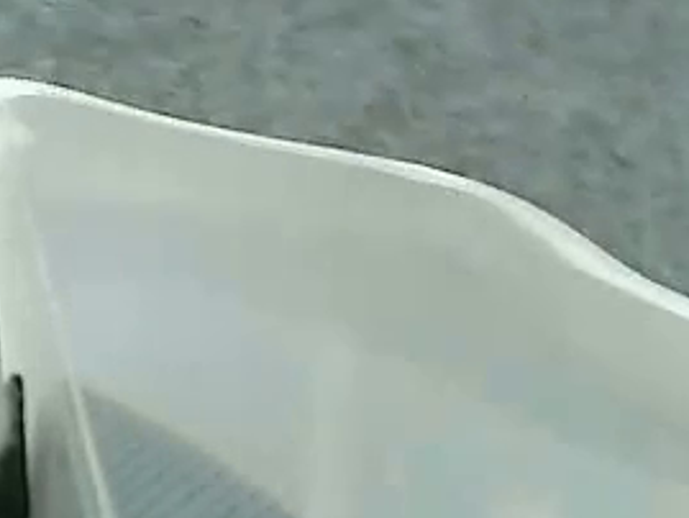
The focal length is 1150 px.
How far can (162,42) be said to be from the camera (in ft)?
1.04

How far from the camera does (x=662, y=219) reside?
1.062ft

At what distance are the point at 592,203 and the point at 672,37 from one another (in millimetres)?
63

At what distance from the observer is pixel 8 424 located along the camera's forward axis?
0.13m

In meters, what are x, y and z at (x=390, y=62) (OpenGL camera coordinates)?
(0.012, 0.054, -0.330)

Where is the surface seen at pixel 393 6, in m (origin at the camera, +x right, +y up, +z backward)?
(0.013, 0.072, -0.338)

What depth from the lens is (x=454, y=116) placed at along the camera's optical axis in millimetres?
326

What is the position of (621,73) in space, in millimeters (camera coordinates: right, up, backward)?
(76, 52, -342)

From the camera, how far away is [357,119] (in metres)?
0.32

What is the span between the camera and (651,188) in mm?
327

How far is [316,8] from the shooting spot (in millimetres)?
333

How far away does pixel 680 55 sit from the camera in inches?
13.75

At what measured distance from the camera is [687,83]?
345 millimetres
